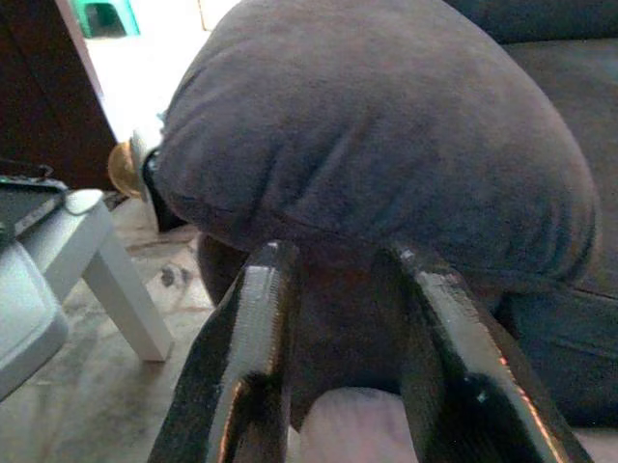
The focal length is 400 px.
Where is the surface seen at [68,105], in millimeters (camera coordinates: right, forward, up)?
(-578, 897, 289)

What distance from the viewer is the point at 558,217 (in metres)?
0.185

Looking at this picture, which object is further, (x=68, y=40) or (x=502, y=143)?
(x=68, y=40)

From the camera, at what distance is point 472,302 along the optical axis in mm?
68

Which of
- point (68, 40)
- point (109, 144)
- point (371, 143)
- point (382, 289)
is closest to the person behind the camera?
point (382, 289)

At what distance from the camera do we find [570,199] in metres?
0.186

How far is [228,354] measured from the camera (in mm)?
59

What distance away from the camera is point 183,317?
2.478 feet

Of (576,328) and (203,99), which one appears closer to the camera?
(203,99)

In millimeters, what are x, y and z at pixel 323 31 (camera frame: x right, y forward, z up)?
(4, 195, 100)

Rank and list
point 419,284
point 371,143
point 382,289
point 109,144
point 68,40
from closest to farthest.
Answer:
point 419,284
point 382,289
point 371,143
point 68,40
point 109,144

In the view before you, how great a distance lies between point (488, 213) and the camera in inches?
6.91

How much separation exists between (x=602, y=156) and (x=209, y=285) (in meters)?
0.337

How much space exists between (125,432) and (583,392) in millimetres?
627

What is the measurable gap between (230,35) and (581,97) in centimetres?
37.5

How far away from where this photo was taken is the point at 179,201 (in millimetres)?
183

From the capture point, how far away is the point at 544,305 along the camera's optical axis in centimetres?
26.8

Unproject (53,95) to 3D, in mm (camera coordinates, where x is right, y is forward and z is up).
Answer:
(-605, 887, 310)

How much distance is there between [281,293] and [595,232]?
199mm

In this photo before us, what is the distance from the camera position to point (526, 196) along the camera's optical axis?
177 millimetres

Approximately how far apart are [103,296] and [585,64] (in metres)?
0.701

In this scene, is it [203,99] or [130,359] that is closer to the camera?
[203,99]

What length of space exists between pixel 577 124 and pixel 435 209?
28.5 centimetres
